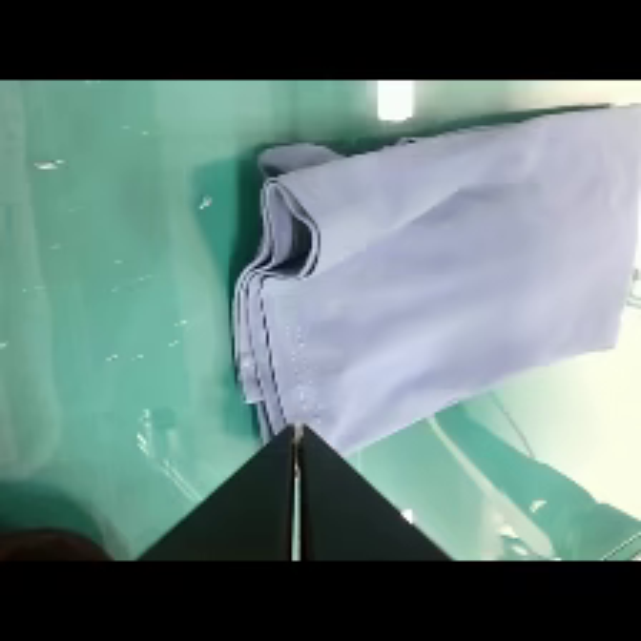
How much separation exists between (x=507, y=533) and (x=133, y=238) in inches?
16.38

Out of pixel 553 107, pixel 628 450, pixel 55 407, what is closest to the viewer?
pixel 55 407

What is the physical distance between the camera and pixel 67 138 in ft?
1.00

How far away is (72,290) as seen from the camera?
12.78 inches

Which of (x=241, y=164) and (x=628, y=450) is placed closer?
(x=241, y=164)

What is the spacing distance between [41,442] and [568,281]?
0.38m

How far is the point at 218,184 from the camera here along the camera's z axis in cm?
34.9

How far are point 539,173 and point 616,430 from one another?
0.952ft

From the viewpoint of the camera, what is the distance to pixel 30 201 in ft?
0.99

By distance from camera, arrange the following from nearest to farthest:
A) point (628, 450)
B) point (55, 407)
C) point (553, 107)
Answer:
point (55, 407), point (553, 107), point (628, 450)

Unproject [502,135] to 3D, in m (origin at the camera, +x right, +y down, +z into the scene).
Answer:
(0.125, -0.121, 0.423)

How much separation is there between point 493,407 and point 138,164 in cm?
32.7

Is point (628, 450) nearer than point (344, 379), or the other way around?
point (344, 379)

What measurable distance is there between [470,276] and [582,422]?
0.22m

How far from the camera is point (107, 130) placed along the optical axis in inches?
12.29

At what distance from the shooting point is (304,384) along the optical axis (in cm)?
40.7

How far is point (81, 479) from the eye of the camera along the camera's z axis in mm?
354

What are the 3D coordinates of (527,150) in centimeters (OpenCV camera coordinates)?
(14.6, -11.6, 43.9)

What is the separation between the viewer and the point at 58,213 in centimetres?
31.1

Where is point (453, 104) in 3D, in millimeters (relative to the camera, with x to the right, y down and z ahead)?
(94, -138, 416)

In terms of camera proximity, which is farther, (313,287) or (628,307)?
(628,307)

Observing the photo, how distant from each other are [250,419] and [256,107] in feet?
0.57

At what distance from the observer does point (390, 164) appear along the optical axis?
0.37m
